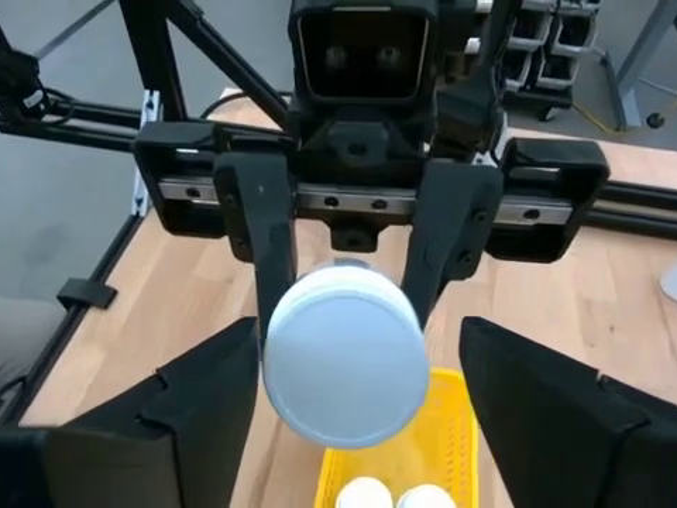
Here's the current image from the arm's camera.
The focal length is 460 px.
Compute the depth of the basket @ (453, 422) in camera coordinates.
~41.1 cm.
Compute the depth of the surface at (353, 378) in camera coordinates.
~9.8 cm.
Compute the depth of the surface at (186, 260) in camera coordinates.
~51.5 cm.
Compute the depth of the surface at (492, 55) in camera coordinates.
~46.4 cm.
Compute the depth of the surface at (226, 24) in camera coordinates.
~247.0 cm.
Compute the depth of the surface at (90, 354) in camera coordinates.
~43.7 cm.
